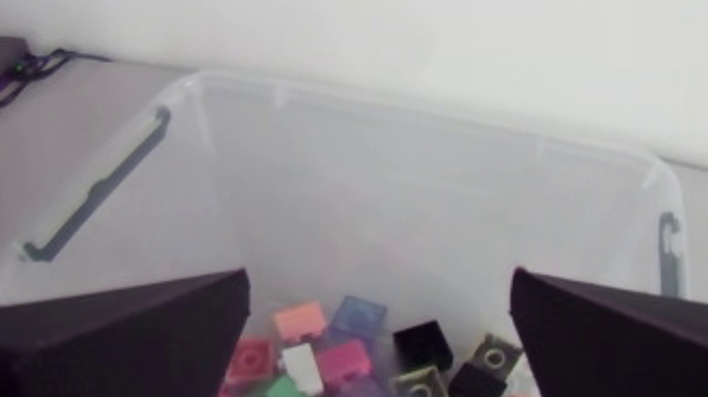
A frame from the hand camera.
| depth reading for the spot at (89, 31) | 68.7 cm |
| extra depth of the spot at (498, 71) over the spot at (340, 200) | 18.7 cm |
| distance from camera to the spot at (295, 129) | 27.3 cm |
| distant one of the spot at (428, 275), the spot at (69, 13) | The spot at (69, 13) |
| depth of the spot at (63, 52) | 72.2 cm |
| the spot at (340, 200) to the spot at (69, 13) dist | 67.8 cm |
